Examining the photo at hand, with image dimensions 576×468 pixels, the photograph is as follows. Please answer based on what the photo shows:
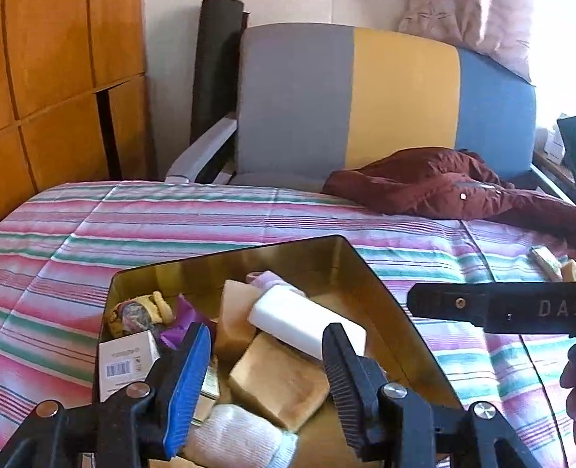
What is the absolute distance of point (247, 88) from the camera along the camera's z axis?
0.975 meters

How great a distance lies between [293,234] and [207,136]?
0.551m

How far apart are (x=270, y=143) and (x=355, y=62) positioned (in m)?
0.399

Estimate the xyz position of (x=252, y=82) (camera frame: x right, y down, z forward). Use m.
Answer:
(-0.112, -0.509, 0.965)

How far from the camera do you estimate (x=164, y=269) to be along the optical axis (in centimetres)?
32.7

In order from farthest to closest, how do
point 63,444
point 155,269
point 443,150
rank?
1. point 443,150
2. point 155,269
3. point 63,444

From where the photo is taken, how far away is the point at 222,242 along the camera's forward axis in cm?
43.7

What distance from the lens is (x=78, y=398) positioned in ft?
0.734

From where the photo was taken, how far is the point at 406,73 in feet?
2.915

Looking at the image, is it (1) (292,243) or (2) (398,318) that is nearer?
(2) (398,318)

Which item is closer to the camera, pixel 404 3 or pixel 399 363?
pixel 399 363

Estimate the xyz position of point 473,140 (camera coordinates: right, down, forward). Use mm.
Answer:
(650, -328, 930)

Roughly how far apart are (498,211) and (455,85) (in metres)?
0.607

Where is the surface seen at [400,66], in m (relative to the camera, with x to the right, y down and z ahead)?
(0.376, -0.547, 0.884)

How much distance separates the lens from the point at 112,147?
40.54 inches

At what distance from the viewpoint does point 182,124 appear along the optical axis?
52.29 inches

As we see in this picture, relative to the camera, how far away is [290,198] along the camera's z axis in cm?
54.3

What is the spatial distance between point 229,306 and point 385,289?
0.496 ft

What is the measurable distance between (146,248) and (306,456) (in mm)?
344

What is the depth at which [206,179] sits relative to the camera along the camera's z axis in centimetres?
114.1

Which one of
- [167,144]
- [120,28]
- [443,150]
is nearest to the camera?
[443,150]

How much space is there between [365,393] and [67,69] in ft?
3.593

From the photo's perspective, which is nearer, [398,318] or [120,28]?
[398,318]
